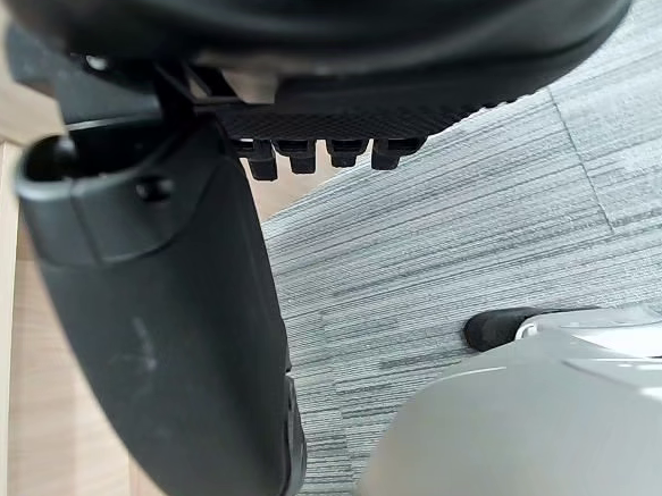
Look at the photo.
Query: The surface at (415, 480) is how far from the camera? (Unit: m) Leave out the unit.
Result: 0.152
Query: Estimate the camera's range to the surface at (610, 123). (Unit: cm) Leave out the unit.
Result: 52.9
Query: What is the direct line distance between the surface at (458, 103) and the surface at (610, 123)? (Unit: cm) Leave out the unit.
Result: 64.4
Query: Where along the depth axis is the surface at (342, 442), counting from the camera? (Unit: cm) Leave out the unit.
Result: 61.9
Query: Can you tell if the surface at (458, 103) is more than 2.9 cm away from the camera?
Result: Yep.
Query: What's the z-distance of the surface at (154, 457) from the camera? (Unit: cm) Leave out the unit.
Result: 7.4
